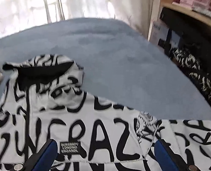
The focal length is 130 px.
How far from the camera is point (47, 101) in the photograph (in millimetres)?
311

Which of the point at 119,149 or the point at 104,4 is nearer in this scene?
the point at 119,149

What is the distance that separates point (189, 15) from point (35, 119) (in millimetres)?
970

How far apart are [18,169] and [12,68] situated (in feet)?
1.379

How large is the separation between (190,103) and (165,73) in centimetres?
16.1

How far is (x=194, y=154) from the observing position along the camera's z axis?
200 mm

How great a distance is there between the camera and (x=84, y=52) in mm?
547

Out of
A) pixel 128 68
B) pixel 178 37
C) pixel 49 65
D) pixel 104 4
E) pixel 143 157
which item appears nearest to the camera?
pixel 143 157

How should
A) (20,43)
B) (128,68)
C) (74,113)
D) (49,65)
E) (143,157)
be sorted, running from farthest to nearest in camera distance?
(20,43) → (128,68) → (49,65) → (74,113) → (143,157)

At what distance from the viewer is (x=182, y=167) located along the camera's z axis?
61 millimetres

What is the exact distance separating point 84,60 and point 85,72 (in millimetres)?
82

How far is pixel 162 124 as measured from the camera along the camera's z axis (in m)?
0.277

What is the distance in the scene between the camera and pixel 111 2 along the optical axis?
1035 mm

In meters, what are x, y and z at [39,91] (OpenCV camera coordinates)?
(-0.183, 0.011, 0.328)

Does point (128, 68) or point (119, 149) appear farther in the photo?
point (128, 68)

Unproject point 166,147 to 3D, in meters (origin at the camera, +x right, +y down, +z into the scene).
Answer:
(0.050, 0.048, 0.088)

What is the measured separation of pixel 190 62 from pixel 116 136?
71.2 cm

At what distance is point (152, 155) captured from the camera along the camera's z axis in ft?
0.730

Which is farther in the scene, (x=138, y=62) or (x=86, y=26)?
(x=86, y=26)

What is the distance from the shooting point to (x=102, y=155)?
0.231m

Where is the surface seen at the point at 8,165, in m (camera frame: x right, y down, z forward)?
(-0.222, 0.168, 0.188)

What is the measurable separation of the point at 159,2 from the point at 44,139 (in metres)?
1.275

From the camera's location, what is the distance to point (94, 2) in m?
0.993
